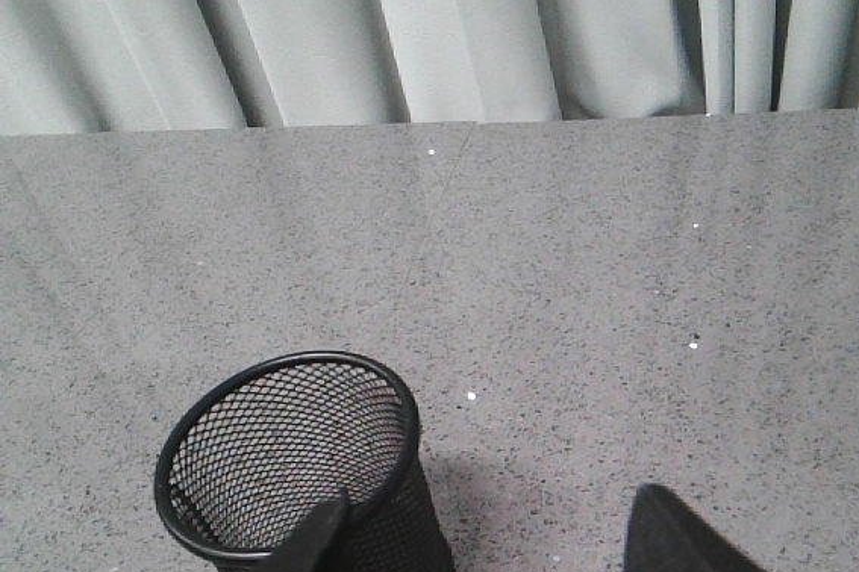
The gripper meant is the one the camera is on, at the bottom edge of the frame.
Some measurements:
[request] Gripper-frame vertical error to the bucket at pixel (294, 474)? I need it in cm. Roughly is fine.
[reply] down 9 centimeters
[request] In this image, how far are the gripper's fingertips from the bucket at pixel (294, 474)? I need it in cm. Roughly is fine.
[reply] 22 centimeters
